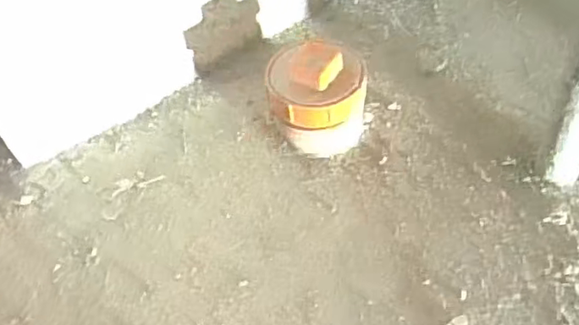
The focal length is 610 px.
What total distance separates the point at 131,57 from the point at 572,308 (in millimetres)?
601

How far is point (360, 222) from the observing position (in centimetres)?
70.7

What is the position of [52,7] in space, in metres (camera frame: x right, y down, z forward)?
(-0.280, -0.184, 0.720)

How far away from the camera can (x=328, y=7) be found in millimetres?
935

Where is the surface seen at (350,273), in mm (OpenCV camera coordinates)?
(67, 121, 664)

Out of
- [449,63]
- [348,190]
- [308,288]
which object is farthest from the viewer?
[449,63]

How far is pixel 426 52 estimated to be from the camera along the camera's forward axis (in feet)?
2.811

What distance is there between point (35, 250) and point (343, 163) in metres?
0.382

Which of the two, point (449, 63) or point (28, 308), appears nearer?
point (28, 308)

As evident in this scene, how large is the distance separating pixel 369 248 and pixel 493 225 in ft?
0.461

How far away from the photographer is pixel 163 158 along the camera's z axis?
2.578 feet

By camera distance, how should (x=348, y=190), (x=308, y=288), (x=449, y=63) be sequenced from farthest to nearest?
(x=449, y=63)
(x=348, y=190)
(x=308, y=288)

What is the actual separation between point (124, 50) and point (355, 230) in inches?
14.95

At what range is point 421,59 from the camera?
85.1 cm

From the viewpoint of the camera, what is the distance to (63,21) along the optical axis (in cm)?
73.6

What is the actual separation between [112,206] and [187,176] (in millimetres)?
98

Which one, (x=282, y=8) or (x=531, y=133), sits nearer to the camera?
(x=531, y=133)

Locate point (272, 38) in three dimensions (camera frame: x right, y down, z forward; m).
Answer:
(-0.026, -0.186, 0.910)

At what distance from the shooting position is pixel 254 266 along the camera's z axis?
0.679 meters

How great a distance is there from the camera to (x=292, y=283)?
2.174 ft

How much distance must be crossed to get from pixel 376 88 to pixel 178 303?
38.7 cm

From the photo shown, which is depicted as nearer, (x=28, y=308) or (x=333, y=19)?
(x=28, y=308)

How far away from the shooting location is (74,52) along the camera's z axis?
763mm
